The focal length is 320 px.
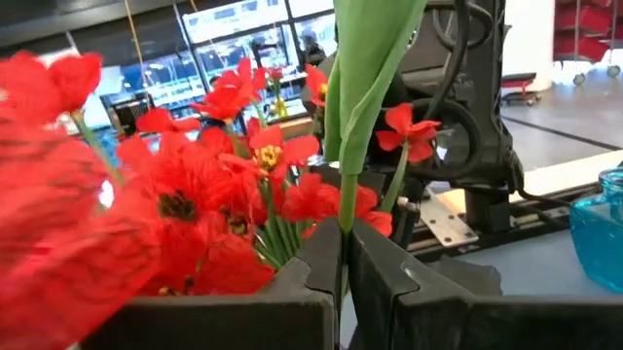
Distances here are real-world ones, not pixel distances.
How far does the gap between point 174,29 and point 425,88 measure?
4341 mm

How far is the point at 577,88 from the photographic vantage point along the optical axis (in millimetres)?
3722

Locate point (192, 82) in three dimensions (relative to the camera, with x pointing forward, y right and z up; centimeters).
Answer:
(389.5, -151.8, 119.1)

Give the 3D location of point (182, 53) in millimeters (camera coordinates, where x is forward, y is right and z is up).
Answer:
(3844, -1621, 1524)

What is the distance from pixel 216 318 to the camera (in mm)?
35

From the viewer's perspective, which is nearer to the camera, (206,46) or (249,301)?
(249,301)

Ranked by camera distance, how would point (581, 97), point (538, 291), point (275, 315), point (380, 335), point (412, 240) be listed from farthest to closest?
point (581, 97) > point (412, 240) > point (538, 291) > point (380, 335) > point (275, 315)

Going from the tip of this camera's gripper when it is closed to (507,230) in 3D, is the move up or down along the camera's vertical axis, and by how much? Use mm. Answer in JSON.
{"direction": "down", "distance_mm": 56}

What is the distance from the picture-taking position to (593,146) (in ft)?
7.780

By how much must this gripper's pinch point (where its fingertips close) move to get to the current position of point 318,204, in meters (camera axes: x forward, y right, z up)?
(0.022, -0.008, 0.008)

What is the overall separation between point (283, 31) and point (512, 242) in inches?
154.81

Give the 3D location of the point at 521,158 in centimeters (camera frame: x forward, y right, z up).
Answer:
(247.2, 163.3, 15.1)

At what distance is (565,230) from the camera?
1.439ft

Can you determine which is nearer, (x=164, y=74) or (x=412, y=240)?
(x=412, y=240)

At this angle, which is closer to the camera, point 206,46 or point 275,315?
point 275,315

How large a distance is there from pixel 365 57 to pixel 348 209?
0.146 ft

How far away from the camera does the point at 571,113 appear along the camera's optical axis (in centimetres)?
305.8

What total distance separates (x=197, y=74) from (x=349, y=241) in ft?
14.029

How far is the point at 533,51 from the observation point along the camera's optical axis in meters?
3.706

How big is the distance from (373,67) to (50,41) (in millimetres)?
5026

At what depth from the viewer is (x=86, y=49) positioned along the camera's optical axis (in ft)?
12.329

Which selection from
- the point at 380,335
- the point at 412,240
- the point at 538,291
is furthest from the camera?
the point at 412,240

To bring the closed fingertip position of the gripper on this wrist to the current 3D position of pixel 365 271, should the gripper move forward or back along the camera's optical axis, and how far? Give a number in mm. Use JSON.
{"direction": "back", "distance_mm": 32}

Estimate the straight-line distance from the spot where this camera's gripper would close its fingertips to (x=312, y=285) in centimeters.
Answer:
4.9

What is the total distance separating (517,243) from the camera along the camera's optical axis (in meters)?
0.437

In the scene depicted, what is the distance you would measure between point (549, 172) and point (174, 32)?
424.9cm

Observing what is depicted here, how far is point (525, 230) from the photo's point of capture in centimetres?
43.9
